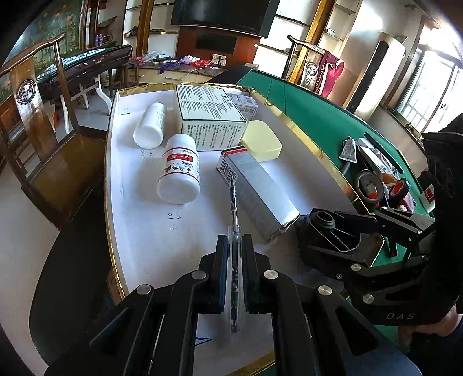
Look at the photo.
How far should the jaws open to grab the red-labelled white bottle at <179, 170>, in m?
0.028
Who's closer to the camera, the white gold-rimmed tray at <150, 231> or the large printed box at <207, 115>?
white gold-rimmed tray
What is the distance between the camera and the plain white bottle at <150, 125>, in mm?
152
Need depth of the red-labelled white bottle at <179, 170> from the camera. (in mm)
125
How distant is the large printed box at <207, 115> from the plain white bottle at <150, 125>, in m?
0.059
